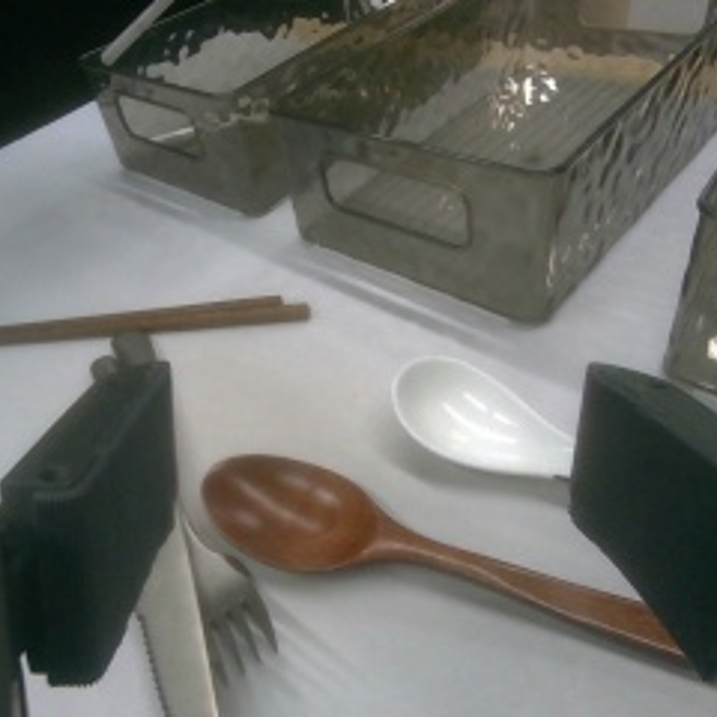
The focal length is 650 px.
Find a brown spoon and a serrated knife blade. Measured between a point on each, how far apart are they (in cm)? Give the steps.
Brown spoon: pixel (297, 515), depth ≈ 21.9 cm
Serrated knife blade: pixel (168, 613), depth ≈ 20.2 cm
Difference in the image plane ≈ 4.8 cm
Depth difference = 21.9 - 20.2 = 1.7 cm
Straight-line distance = sqrt(difference in the image plane^2 + depth difference^2) = sqrt(4.8^2 + 1.7^2) = 5.1 cm
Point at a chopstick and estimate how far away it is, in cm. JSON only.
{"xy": [261, 309], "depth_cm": 32.6}
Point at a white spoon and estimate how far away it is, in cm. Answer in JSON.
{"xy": [464, 416], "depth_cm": 24.4}
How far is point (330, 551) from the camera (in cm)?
21.2
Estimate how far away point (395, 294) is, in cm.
32.0
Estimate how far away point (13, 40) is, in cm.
73.4
